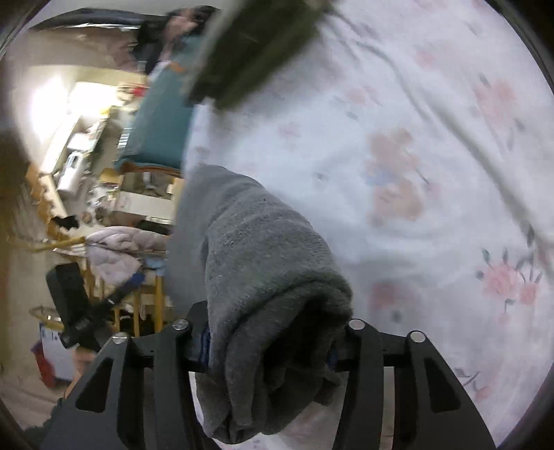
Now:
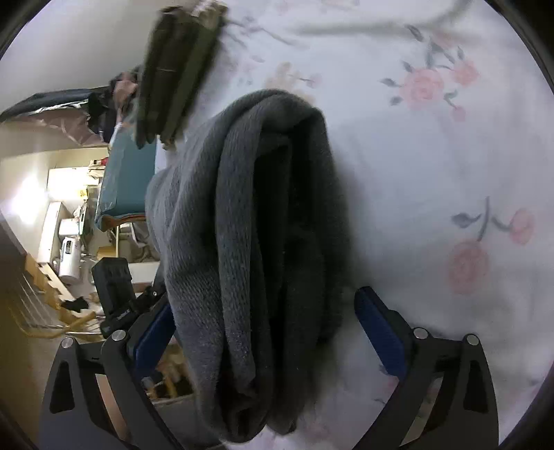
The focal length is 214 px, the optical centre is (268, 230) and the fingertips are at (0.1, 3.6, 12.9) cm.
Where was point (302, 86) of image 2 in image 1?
[416, 180]
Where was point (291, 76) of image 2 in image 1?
[408, 155]
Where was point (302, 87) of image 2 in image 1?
[414, 181]
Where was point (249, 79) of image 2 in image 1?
[353, 111]
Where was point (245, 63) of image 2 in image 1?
[351, 85]
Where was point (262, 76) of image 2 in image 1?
[372, 122]
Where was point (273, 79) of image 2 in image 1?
[385, 139]
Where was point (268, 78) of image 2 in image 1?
[379, 132]
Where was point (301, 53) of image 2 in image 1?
[431, 139]
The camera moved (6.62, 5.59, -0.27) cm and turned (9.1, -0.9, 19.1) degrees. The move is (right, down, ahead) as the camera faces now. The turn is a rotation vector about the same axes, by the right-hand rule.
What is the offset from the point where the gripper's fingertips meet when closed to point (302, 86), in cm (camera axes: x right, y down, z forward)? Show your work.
Same point in image 1: (416, 180)
Lens distortion: too large to triangulate
Estimated depth ≈ 12.3 cm
Right of the camera ≈ 2.4 cm
Down from the camera ≈ -10.1 cm
Offset = (right, down, depth) - fingertips = (2.4, -10.1, 12.3) - (0.1, 3.6, 12.9) = (2.3, -13.7, -0.6) cm
Between the fingers? no
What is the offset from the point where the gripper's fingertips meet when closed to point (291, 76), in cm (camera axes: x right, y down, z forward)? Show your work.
Same point in image 1: (408, 155)
Lens distortion: too large to triangulate
Estimated depth ≈ 13.2 cm
Right of the camera ≈ 1.8 cm
Down from the camera ≈ -11.8 cm
Offset = (right, down, depth) - fingertips = (1.8, -11.8, 13.2) - (0.1, 3.6, 12.9) = (1.7, -15.4, 0.3) cm
Between the fingers? no
